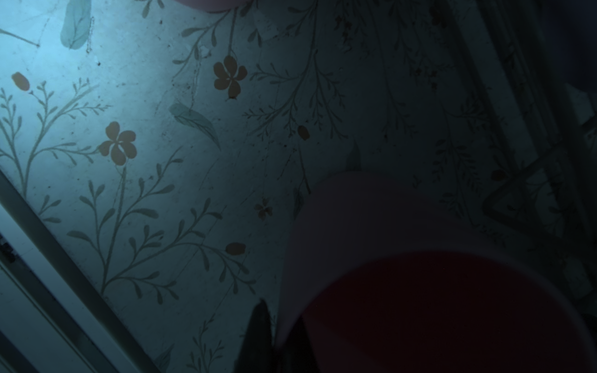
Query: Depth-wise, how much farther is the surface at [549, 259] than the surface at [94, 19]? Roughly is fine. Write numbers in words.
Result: Ten centimetres
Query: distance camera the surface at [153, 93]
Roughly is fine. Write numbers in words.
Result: Fifteen centimetres
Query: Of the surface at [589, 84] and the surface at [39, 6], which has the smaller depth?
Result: The surface at [39, 6]
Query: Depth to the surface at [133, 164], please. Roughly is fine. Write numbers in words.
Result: Fifteen centimetres
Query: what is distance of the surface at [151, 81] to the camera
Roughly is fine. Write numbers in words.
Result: Fourteen centimetres
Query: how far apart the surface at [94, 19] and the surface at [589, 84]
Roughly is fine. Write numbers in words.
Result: Twenty-three centimetres
